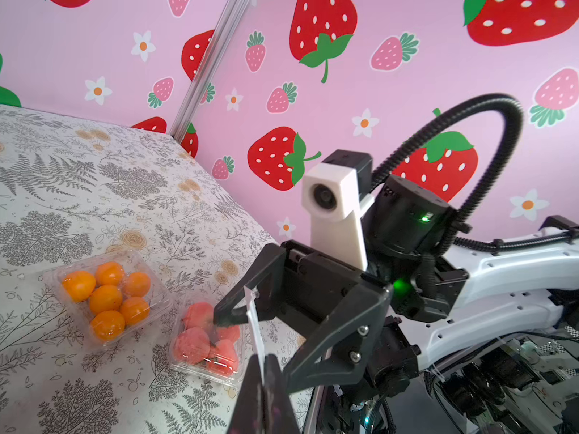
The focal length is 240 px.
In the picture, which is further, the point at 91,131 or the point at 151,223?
the point at 91,131

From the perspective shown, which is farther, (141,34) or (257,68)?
(257,68)

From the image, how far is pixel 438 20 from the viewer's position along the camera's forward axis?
22.15 inches

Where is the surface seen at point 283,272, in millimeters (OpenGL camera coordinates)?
(-6, -43, -200)

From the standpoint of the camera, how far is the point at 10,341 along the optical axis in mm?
194

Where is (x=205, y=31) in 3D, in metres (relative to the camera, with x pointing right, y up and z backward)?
(-0.244, 0.495, -0.686)

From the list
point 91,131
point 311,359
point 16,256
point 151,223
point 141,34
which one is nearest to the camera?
point 311,359

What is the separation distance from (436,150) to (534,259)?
1.175ft

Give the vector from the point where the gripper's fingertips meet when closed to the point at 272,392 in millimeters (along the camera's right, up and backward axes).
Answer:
(4, 5, 23)

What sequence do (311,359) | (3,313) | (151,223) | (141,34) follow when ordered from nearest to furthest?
(311,359)
(3,313)
(151,223)
(141,34)

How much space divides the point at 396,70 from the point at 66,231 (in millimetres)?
708

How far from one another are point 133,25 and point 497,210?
0.884 metres

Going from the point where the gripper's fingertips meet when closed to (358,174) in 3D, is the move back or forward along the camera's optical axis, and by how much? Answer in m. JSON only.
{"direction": "forward", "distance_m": 0.067}

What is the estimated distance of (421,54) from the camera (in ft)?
1.903

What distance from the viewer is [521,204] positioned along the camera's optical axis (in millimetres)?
557

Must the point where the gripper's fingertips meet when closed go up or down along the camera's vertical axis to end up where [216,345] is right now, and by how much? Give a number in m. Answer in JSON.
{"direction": "down", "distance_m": 0.096}

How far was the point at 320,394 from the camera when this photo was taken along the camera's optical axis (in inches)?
14.85

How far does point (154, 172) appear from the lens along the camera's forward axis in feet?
1.791

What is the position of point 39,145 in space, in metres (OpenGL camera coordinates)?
(-0.430, 0.117, -0.380)

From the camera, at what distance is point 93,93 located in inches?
20.95

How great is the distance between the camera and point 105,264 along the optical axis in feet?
0.900

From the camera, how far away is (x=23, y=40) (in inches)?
15.26

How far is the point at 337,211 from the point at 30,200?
1.349 feet

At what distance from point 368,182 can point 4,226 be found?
1.325 feet

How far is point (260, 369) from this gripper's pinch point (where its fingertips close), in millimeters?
13

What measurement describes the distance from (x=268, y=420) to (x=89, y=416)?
0.250m
